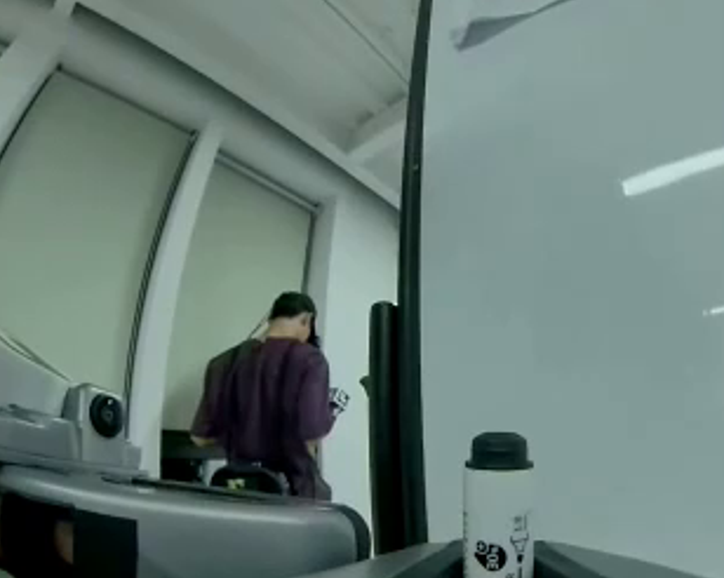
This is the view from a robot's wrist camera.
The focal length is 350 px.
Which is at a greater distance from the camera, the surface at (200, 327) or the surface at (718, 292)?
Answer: The surface at (200, 327)
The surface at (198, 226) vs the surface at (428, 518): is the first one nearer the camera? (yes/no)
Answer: No
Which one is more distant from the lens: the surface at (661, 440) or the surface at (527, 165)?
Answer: The surface at (527, 165)
